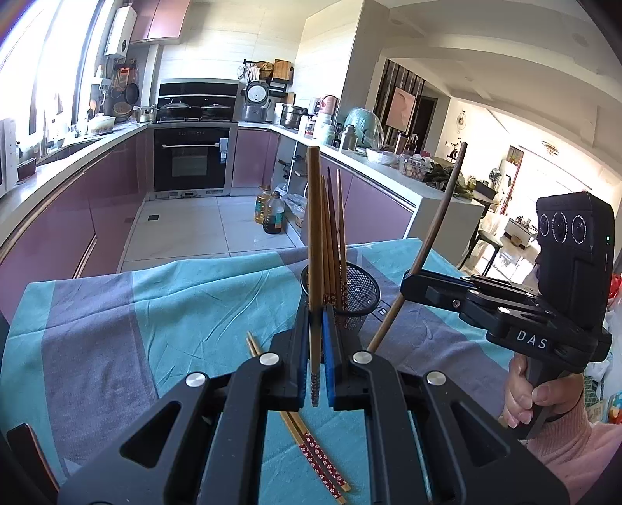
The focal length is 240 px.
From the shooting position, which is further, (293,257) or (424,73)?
(424,73)

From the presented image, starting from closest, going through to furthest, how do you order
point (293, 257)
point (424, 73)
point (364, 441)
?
point (364, 441) < point (293, 257) < point (424, 73)

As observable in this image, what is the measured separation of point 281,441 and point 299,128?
88.91 inches

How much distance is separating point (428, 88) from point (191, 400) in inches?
195.03

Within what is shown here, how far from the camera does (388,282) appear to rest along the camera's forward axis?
45.3 cm

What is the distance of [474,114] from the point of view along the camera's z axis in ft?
11.711

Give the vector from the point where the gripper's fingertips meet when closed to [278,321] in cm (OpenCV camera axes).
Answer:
(-4.7, 6.1, 18.3)

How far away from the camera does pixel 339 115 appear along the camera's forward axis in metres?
1.768

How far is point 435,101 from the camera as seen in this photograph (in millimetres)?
3488

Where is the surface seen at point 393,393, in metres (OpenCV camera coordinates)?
(0.025, 0.044, 0.062)

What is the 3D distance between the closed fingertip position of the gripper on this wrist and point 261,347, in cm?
17.3

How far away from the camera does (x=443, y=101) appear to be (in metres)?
3.428

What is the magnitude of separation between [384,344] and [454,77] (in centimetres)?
436.5

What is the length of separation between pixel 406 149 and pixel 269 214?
121.2 cm

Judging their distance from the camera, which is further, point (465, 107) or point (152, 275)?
point (465, 107)

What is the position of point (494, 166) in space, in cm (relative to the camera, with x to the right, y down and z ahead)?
(433.6, -203.6, 426.2)

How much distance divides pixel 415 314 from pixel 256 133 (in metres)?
2.391

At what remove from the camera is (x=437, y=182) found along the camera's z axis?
39.91 inches

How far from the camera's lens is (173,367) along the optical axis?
211mm

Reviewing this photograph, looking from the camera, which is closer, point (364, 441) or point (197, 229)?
point (364, 441)

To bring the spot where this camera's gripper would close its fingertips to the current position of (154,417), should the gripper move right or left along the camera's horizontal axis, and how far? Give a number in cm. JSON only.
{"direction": "left", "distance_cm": 4.7}

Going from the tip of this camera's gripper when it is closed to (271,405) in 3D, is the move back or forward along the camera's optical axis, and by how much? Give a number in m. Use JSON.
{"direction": "back", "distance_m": 0.062}

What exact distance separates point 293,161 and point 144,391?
1914 mm

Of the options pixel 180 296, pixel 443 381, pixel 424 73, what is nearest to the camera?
pixel 443 381

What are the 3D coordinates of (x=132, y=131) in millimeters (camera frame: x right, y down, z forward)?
(-1388, -920, 1268)

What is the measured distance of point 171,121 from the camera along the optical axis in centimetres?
180.1

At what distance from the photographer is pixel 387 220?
0.963 metres
